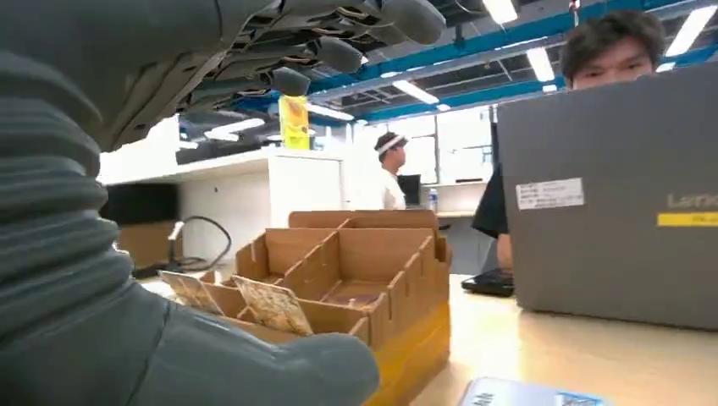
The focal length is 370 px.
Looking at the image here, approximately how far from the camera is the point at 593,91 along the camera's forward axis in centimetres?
33.5

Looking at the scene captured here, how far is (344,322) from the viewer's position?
24.3 centimetres

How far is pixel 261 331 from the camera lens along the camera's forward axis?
25.2cm

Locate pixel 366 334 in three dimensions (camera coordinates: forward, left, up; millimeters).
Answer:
(226, 1, -78)

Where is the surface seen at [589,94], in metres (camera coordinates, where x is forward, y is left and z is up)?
(0.337, -0.207, 0.107)

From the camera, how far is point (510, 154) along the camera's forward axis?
0.387 metres

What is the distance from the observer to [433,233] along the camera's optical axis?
31.8cm

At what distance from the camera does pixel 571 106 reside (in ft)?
1.140

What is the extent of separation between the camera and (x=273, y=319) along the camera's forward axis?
0.793ft

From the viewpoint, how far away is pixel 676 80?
303 millimetres

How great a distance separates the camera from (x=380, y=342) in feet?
0.772
